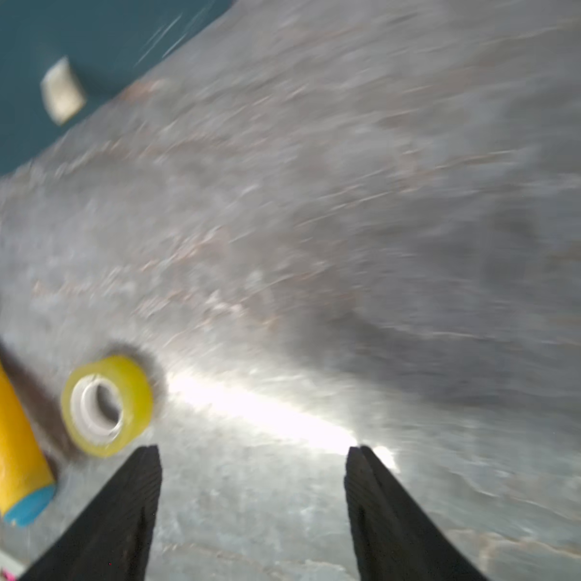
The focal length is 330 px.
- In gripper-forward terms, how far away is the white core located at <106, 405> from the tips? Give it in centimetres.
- about 8.3 centimetres
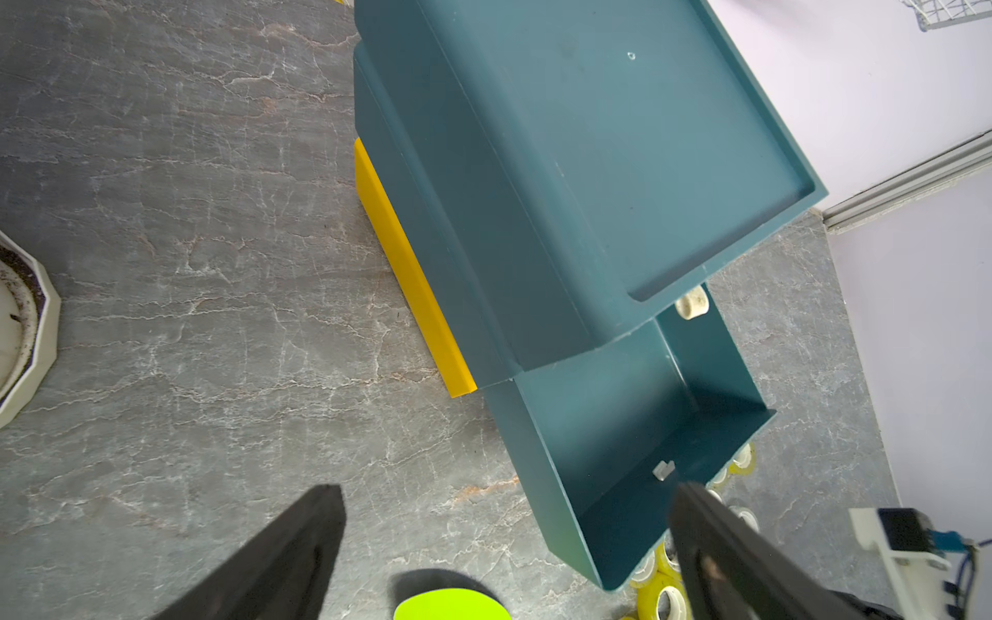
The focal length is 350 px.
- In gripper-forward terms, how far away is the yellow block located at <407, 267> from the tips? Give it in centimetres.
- about 19.0 centimetres
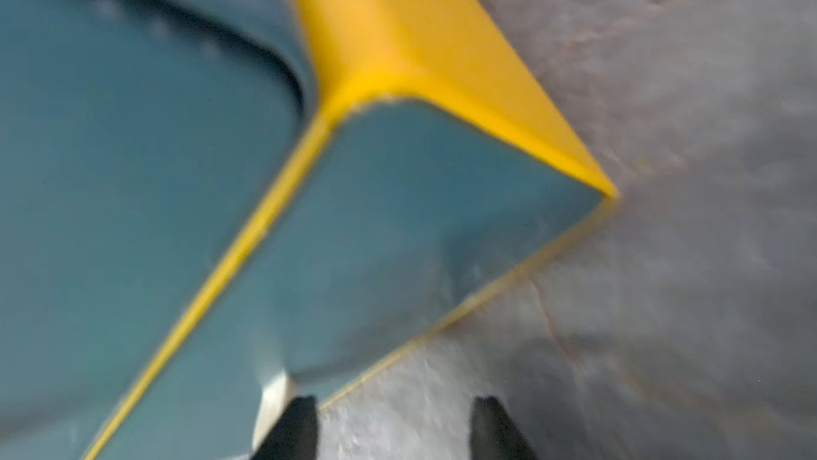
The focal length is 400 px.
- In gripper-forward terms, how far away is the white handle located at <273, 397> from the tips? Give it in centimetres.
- about 0.8 centimetres
